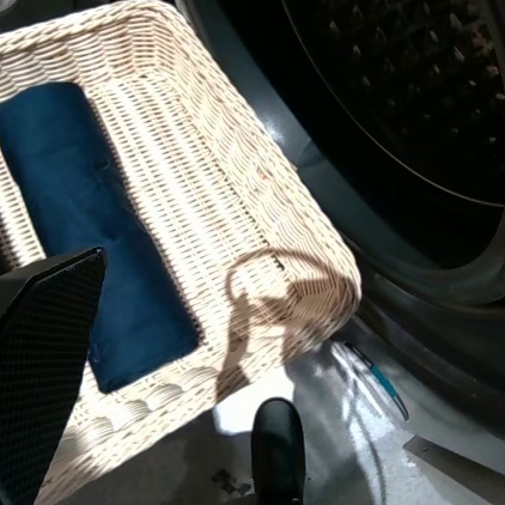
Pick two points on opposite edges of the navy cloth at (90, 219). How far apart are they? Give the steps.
Physical span ~ 24.5 cm
Edge pixels: (36, 87), (152, 370)
Span in pixels = sqrt((152 - 36)**2 + (370 - 87)**2) = 306 px
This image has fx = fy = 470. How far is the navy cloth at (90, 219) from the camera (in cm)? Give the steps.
Distance from the camera = focal length * physical span / span in pixels = 470 * 24.5 / 306 = 37.6 cm
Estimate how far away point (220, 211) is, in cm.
40.9
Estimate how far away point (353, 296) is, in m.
0.334
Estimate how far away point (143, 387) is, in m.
0.339
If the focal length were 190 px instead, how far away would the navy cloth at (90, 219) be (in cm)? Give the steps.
Distance from the camera = focal length * physical span / span in pixels = 190 * 24.5 / 306 = 15.2 cm
